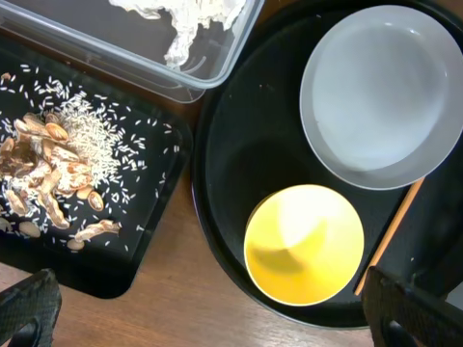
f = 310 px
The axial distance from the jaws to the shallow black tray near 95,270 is 0.176 m.
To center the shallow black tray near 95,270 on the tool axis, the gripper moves 0.123 m to the left and 0.160 m down.
